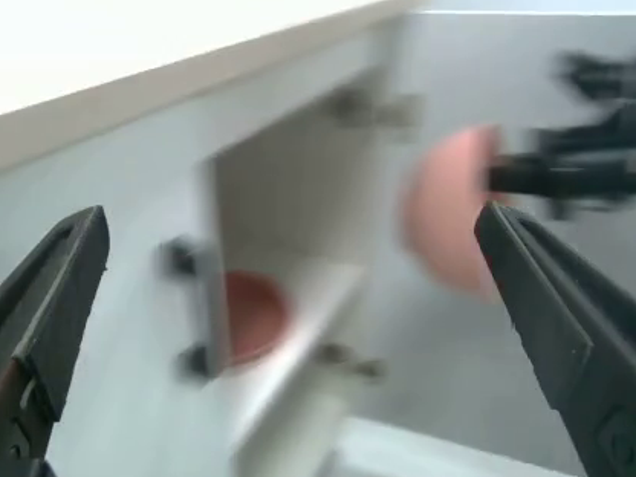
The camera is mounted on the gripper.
[INFO] camera-to-pixel [382, 130] distance (cm): 60.5
[INFO] which farther pixel [347, 60] or pixel [334, 412]: pixel [334, 412]
[INFO] pixel [390, 80]-pixel [171, 150] closer to camera: pixel [171, 150]
[INFO] depth at pixel [491, 86] (cm): 55.6
[INFO] pixel [332, 54] depth estimate (cm): 37.4
